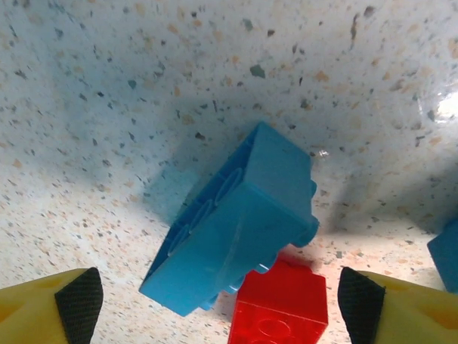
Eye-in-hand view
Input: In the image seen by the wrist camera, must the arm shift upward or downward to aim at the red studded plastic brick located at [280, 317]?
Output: Down.
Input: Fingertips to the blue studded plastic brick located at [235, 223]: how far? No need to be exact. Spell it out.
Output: Thirty-two millimetres.
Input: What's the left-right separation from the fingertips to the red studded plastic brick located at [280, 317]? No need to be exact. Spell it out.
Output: Right by twenty-one millimetres.
